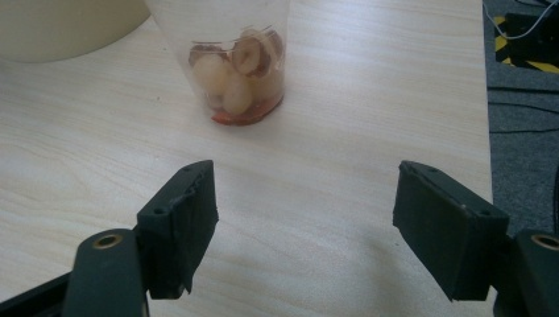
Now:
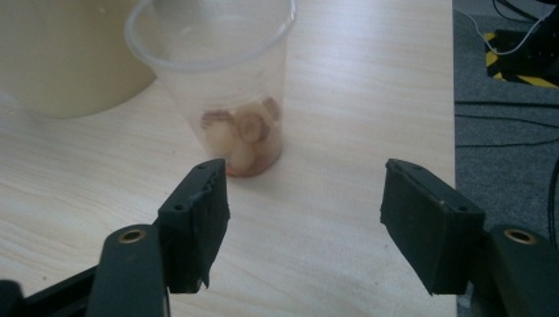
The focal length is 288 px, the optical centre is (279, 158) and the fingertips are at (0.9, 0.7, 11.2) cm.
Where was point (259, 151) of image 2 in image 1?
[257, 92]
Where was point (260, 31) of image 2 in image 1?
out of view
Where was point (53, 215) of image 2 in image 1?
[13, 165]
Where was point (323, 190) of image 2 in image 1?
[332, 140]
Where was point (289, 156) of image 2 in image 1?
[292, 103]
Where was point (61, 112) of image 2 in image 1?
[30, 55]
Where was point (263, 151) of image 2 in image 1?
[262, 93]
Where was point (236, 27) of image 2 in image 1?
out of view
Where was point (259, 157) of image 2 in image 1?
[257, 100]
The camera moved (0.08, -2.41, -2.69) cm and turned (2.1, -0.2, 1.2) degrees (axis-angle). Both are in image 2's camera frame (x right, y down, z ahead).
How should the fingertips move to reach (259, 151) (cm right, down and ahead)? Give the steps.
Match in image 1: (257, 92)
Lens distortion: small
Without the rotation = (257, 92) rotated by (-2.1, 0.2, -1.2) degrees = (257, 103)
Disparity in y = 103 - 151 = -48 px
Pixels from centre = 103 - 158 = -55 px
Depth = (focal length × move down - pixels from centre × move ahead) / disparity = (288 × (-2.41) - (-55) × (-2.69)) / (-48) = (-694.08 - 147.95) / (-48) = -842.03 / (-48) = 17.5 cm
Right of the camera = (x - centre x) × depth / focal length = (259 - 279) × 17.5 / 288 = -1.2 cm
Down from the camera = (y - centre y) × depth / focal length = (151 - 158) × 17.5 / 288 = -0.4 cm
Offset = (right, down, depth) - fingertips = (-1.2, -0.4, 17.5) - (0.9, 0.7, 11.2) = (-2.1, -1.1, 6.3) cm
Between the fingers? no
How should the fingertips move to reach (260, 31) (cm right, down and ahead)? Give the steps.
Match in image 1: out of view, so can't triangulate
Depth by eye ≈ 15.8 cm
Right of the camera = (x - centre x) × depth / focal length = (260 - 279) × 15.8 / 288 = -1.0 cm
Down from the camera = (y - centre y) × depth / focal length = (31 - 158) × 15.8 / 288 = -7.0 cm
Offset = (right, down, depth) - fingertips = (-1.0, -7.0, 15.8) - (0.9, 0.7, 11.2) = (-1.9, -7.7, 4.6) cm
Between the fingers? no
